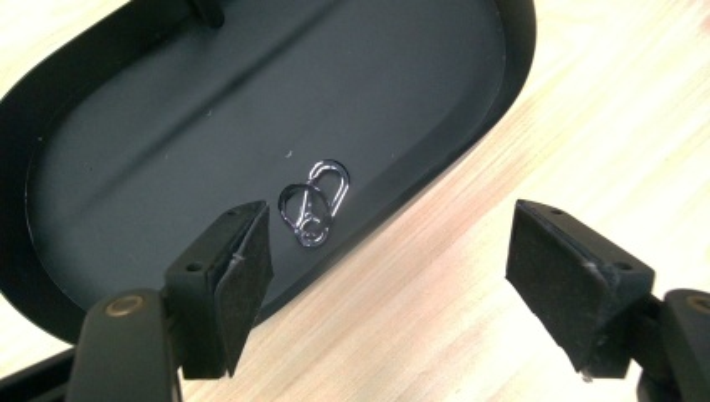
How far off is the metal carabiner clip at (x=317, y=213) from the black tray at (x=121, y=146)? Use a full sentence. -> distance from the black tray at (x=121, y=146) to the metal carabiner clip at (x=317, y=213) is roughly 4.3 inches
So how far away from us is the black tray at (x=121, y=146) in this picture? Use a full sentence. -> The black tray at (x=121, y=146) has a depth from the camera of 7.5 inches.
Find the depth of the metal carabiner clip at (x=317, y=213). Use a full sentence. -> The distance between the camera and the metal carabiner clip at (x=317, y=213) comes out to 7.9 inches.
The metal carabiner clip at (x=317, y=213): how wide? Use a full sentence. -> The estimated width of the metal carabiner clip at (x=317, y=213) is 1.2 inches.
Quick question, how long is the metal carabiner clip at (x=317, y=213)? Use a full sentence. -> The object referred to as the metal carabiner clip at (x=317, y=213) is roughly 1.8 inches long.
